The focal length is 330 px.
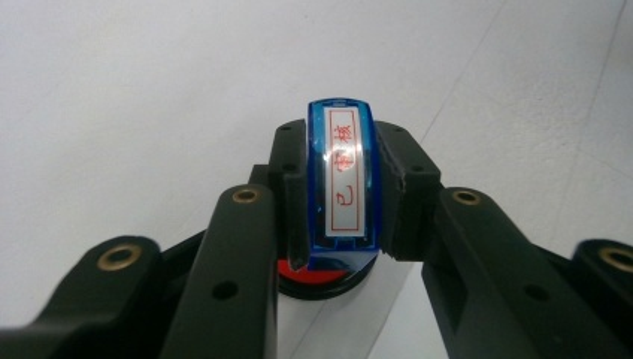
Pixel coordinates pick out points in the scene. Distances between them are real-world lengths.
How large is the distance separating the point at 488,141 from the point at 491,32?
0.110 metres

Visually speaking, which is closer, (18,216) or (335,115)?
(335,115)

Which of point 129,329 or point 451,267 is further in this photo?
point 451,267

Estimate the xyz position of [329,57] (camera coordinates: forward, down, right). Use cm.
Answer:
(22.4, -8.5, 0.9)

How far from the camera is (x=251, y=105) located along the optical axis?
0.652 ft

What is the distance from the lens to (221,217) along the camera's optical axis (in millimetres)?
71

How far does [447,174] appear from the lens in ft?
0.640

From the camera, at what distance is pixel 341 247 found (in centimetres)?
9.8

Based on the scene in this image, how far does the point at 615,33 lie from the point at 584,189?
0.175 meters

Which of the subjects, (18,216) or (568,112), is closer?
(18,216)

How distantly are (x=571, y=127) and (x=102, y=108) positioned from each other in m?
0.305

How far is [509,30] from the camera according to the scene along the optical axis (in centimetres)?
26.3

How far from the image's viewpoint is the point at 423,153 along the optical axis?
92mm

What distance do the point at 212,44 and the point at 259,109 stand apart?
62 mm

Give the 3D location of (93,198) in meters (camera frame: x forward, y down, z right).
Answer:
(0.162, 0.009, -0.113)

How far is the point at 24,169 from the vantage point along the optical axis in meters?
0.164

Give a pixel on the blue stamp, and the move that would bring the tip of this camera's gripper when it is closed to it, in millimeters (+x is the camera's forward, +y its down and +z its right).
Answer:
(341,180), offset (-12, 5, 3)

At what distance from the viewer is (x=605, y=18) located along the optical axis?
28.6cm
